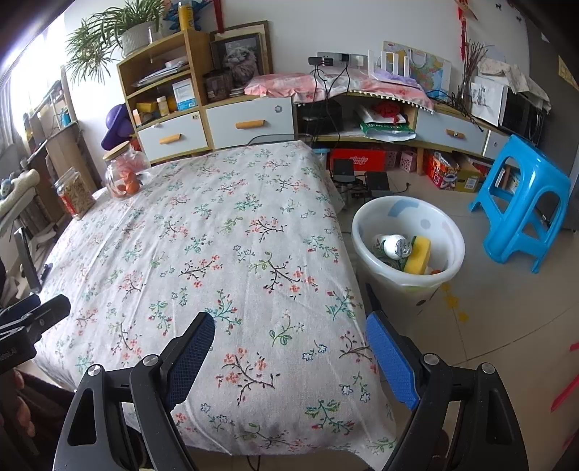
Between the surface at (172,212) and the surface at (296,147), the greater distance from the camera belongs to the surface at (296,147).
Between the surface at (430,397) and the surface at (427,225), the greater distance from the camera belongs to the surface at (427,225).
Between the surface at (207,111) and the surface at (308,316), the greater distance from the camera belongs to the surface at (207,111).
